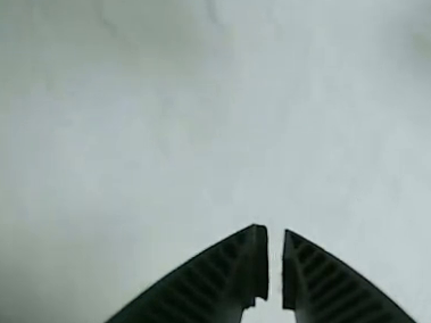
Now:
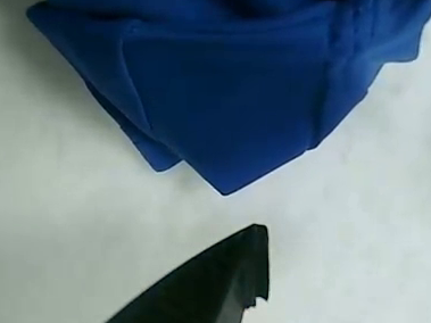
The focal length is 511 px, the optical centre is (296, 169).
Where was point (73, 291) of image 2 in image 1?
[86, 209]
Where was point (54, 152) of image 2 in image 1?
[48, 89]
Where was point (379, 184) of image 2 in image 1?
[339, 79]
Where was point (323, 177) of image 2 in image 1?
[287, 80]
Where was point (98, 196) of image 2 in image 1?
[92, 122]
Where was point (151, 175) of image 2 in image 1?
[135, 98]
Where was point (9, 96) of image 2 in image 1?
[3, 44]
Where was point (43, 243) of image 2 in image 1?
[54, 170]
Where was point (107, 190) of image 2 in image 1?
[99, 116]
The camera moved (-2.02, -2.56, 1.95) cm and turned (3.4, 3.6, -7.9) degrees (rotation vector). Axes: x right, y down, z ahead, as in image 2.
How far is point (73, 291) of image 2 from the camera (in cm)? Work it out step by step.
Match in image 1: (86, 209)
Lens distortion: small
Corrected for the turn = (86, 209) rotated by (-3.4, -3.6, 7.9) degrees = (41, 209)
Disparity in y = 209 - 291 = -82 px
Pixels from centre = 209 - 169 = 40 px
Depth = (focal length * move down - pixels from centre * move ahead) / disparity = (511 * (-2.56) - 40 * 1.95) / (-82) = (-1308.16 - 78) / (-82) = -1386.16 / (-82) = 16.9 cm
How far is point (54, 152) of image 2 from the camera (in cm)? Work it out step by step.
Match in image 1: (48, 89)
Lens distortion: small
Corrected for the turn = (48, 89) rotated by (-3.4, -3.6, 7.9) degrees = (22, 81)
Disparity in y = 81 - 152 = -71 px
Pixels from centre = 81 - 169 = -88 px
Depth = (focal length * move down - pixels from centre * move ahead) / disparity = (511 * (-2.56) - (-88) * 1.95) / (-71) = (-1308.16 - (-171.6)) / (-71) = -1136.56 / (-71) = 16.0 cm
